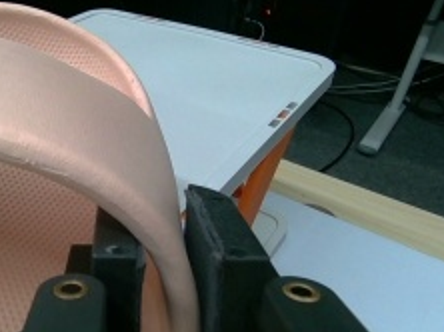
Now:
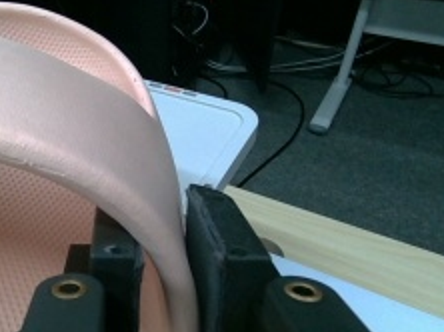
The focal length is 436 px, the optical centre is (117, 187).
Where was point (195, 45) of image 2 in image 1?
hidden
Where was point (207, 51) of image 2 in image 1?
hidden
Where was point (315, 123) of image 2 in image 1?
[364, 144]
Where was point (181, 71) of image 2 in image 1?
hidden
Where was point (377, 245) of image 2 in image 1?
[429, 221]
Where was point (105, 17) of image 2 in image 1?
hidden
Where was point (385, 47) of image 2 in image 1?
out of view
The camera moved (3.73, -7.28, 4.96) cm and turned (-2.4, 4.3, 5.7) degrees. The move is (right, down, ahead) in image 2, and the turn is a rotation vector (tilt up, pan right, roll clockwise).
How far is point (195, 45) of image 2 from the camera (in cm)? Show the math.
In image 1: hidden, so can't triangulate
Depth by eye ≈ 185.3 cm
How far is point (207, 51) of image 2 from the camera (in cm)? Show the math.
In image 1: hidden, so can't triangulate
Depth by eye ≈ 195.1 cm
